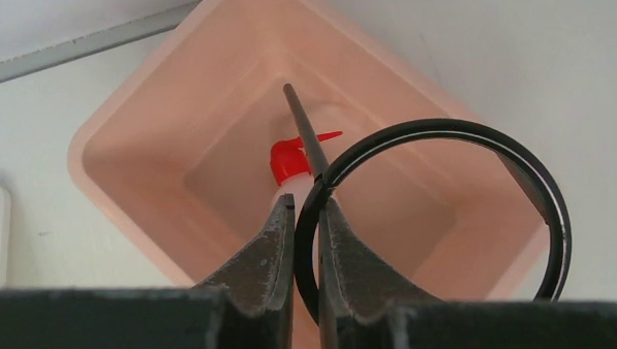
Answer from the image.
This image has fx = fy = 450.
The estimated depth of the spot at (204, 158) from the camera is 45 cm.
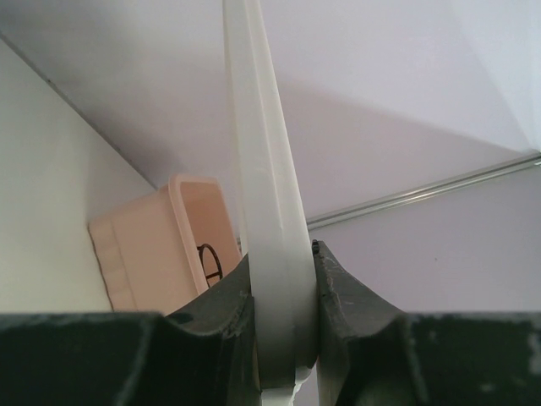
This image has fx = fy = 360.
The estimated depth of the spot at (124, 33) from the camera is 50 cm.
